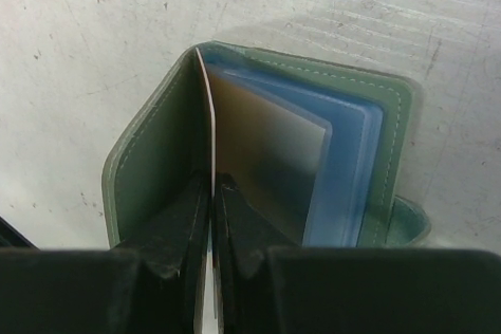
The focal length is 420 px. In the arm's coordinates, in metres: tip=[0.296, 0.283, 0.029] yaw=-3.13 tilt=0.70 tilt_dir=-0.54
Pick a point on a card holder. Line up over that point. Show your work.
Card holder: pixel (164, 145)
Spot straight below the gripper: (230, 164)
Gap right in the picture ≈ -0.011 m
Gap up in the picture ≈ 0.016 m
Picture right, in the arm's axes = (cos(yaw), sin(yaw)) = (cos(-3.13), sin(-3.13)) = (-1.000, -0.012)
Picture up, in the arm's axes = (-sin(yaw), cos(yaw)) = (0.012, -1.000)
Move = gap right · picture right + gap up · picture up = -0.011 · (-1.000, -0.012) + 0.016 · (0.012, -1.000) = (0.011, -0.016) m
Goal = tip + move = (0.296, 0.283) + (0.011, -0.016) = (0.307, 0.267) m
Distance to move = √(0.011² + (-0.016)²) = 0.019 m
Lined up to begin with (within 0.02 m)? 0.019 < 0.02, so yes
